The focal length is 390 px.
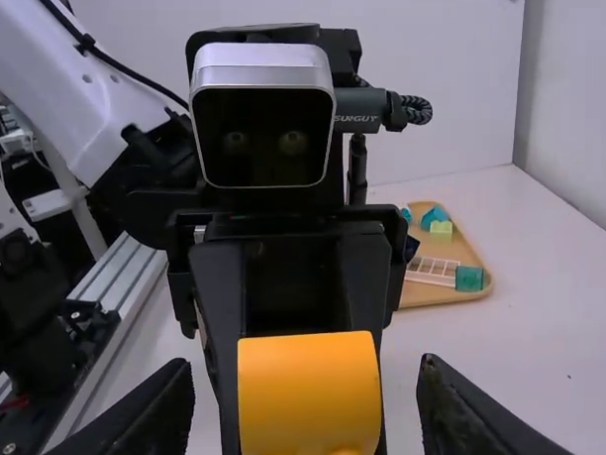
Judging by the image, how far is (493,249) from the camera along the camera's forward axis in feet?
1.838

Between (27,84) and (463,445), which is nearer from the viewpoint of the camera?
(463,445)

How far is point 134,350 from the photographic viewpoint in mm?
494

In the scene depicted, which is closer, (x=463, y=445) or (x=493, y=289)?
(x=463, y=445)

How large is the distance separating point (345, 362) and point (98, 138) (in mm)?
202

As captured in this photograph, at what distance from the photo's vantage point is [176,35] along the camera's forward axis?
675 millimetres

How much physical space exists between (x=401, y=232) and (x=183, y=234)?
9.3 centimetres

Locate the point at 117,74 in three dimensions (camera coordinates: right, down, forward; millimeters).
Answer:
(-116, -95, 241)

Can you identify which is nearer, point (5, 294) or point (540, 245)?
point (5, 294)

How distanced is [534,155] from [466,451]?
2.753ft

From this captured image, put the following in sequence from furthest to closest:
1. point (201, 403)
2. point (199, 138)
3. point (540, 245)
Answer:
point (540, 245) > point (201, 403) > point (199, 138)

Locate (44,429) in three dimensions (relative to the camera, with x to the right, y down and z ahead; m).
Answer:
(-0.240, 0.187, 0.351)

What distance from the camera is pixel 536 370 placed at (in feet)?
1.222

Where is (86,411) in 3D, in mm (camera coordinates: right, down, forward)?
(-234, 199, 411)

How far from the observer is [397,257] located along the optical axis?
0.172 metres

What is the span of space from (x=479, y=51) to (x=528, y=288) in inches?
17.85

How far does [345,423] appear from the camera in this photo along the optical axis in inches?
3.29

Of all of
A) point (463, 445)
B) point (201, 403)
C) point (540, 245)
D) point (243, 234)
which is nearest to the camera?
point (463, 445)

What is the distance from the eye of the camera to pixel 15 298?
1.091ft

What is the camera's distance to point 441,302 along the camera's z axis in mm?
474

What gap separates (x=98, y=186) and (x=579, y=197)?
712 millimetres

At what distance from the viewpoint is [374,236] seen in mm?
148

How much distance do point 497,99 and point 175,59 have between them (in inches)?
23.76
